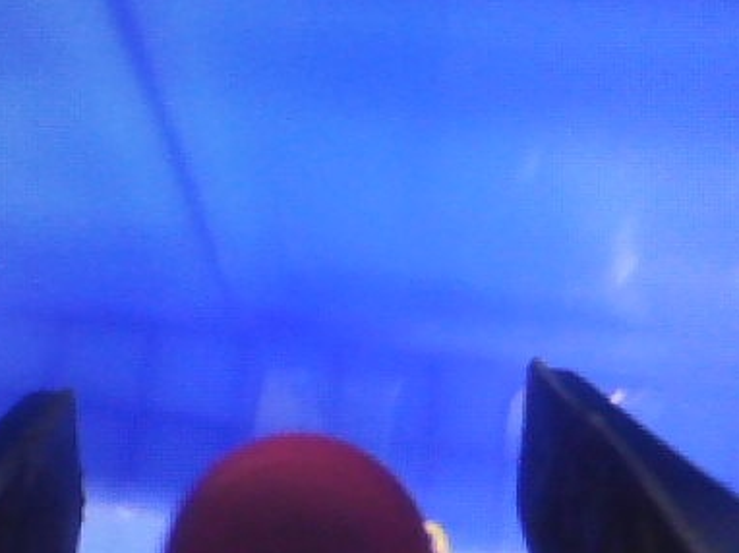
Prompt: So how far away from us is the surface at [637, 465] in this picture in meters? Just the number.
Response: 0.093

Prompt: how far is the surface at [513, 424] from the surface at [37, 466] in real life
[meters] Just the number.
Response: 0.149

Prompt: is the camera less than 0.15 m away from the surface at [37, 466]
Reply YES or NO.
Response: YES.

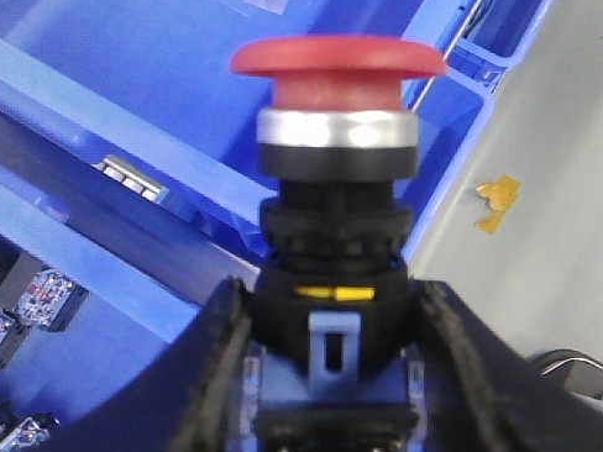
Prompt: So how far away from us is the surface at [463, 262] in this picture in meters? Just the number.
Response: 1.172

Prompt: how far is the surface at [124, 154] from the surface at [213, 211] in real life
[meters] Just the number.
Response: 0.043

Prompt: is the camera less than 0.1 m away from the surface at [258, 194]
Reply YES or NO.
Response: NO.

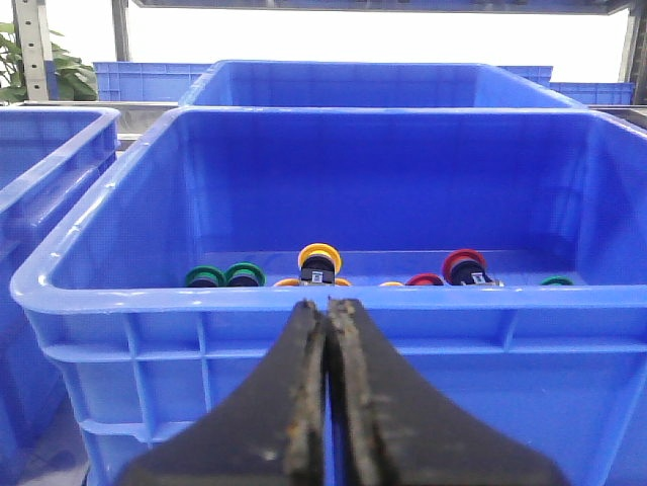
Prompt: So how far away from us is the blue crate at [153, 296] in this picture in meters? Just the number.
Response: 0.203

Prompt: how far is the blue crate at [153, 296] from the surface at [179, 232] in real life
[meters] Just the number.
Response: 0.256

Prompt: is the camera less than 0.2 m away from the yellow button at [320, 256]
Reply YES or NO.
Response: NO.

